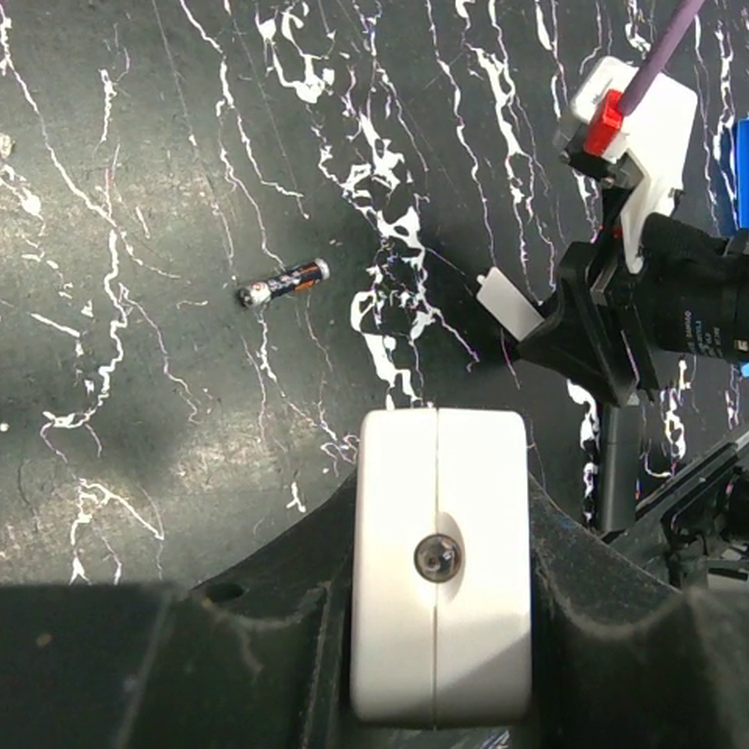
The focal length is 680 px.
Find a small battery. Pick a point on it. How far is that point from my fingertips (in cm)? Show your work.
Where the fingertips would meet: pixel (445, 461), depth ~ 14.9 cm
Small battery: pixel (309, 273), depth ~ 31.1 cm
Forward = object depth - fingertip depth = 31.1 - 14.9 = 16.2 cm
Right of the fingertips ~ -6.5 cm
Down from the fingertips ~ -6.7 cm
Total distance = sqrt(forward**2 + right**2 + down**2) = sqrt(16.2**2 + (-6.5)**2 + (-6.7)**2) = 18.7 cm
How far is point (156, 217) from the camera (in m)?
0.275
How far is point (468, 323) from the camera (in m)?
0.392
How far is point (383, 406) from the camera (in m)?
0.354
